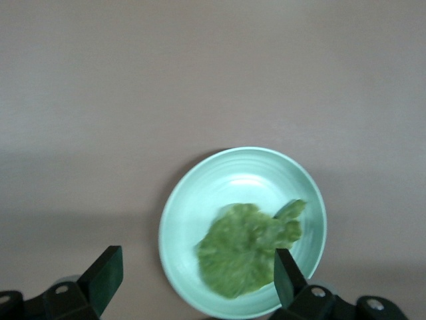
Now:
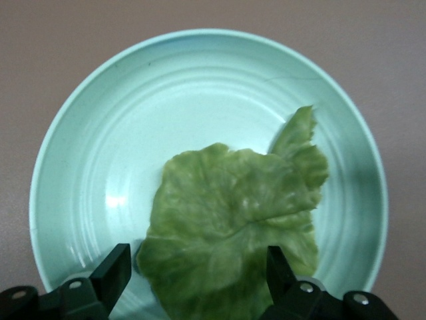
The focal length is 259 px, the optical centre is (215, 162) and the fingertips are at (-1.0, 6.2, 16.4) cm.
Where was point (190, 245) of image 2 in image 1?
[224, 251]
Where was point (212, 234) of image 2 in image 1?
[237, 248]
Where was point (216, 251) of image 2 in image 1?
[236, 257]
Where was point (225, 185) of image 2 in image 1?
[251, 227]
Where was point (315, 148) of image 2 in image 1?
[299, 223]
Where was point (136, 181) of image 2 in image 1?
[209, 210]
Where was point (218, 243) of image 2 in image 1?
[238, 253]
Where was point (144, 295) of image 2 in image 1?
[194, 266]
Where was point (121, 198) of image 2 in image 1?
[200, 216]
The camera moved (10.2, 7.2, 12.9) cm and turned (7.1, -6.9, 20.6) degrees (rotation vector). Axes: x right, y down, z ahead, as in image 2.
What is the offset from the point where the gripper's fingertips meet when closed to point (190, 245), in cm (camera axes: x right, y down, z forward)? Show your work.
Match in image 1: (224, 251)
Lens distortion: small
Without the rotation = (224, 251) rotated by (-7.1, 6.9, -20.6) degrees = (295, 275)
Disparity in x = 295 - 190 = 105 px
Pixels from centre = 295 - 215 = 80 px
Depth = (focal length × move right - pixels from centre × move ahead) / disparity = (259 × 10.2 - 80 × 12.9) / 105 = (2641.8 - 1032) / 105 = 1609.8 / 105 = 15.3 cm
Right of the camera = (x - centre x) × depth / focal length = (190 - 215) × 15.3 / 259 = -1.5 cm
Down from the camera = (y - centre y) × depth / focal length = (245 - 162) × 15.3 / 259 = 4.9 cm
Offset = (right, down, depth) - fingertips = (-1.5, 4.9, 15.3) - (-1.0, 6.2, 16.4) = (-0.5, -1.3, -1.1) cm
Between the fingers? maybe
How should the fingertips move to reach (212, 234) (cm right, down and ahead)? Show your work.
Match in image 1: (237, 248)
Lens distortion: small
Without the rotation = (237, 248) rotated by (-7.1, 6.9, -20.6) degrees = (307, 267)
Disparity in x = 307 - 212 = 95 px
Pixels from centre = 307 - 215 = 92 px
Depth = (focal length × move right - pixels from centre × move ahead) / disparity = (259 × 10.2 - 92 × 12.9) / 95 = (2641.8 - 1186.8) / 95 = 1455 / 95 = 15.3 cm
Right of the camera = (x - centre x) × depth / focal length = (212 - 215) × 15.3 / 259 = -0.2 cm
Down from the camera = (y - centre y) × depth / focal length = (234 - 162) × 15.3 / 259 = 4.3 cm
Offset = (right, down, depth) - fingertips = (-0.2, 4.3, 15.3) - (-1.0, 6.2, 16.4) = (0.8, -1.9, -1.1) cm
Between the fingers? no
